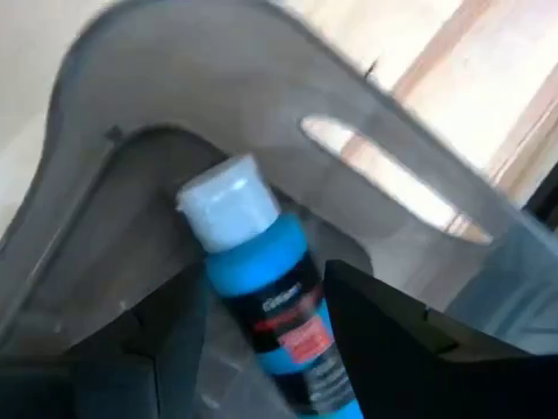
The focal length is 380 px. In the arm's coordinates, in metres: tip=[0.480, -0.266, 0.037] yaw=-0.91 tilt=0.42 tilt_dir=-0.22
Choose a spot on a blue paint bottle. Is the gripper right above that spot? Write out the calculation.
Blue paint bottle: pixel (257, 290)
Going straight down, the gripper lands at: (273, 273)
Gap right in the picture ≈ -0.004 m
Gap up in the picture ≈ -0.004 m
Picture right, in the arm's axes = (cos(yaw), sin(yaw)) = (cos(-0.91), sin(-0.91)) = (0.614, -0.790)
Picture up, in the arm's axes = (-sin(yaw), cos(yaw)) = (0.790, 0.614)
Move = gap right · picture right + gap up · picture up = -0.004 · (0.614, -0.790) + (-0.004) · (0.790, 0.614) = (-0.006, 0.001) m
New position = tip + move = (0.480, -0.266) + (-0.006, 0.001) = (0.474, -0.265) m
Distance to move = √((-0.006)² + 0.001²) = 0.006 m
Lined up (within 0.02 m)? 0.006 < 0.02, so yes
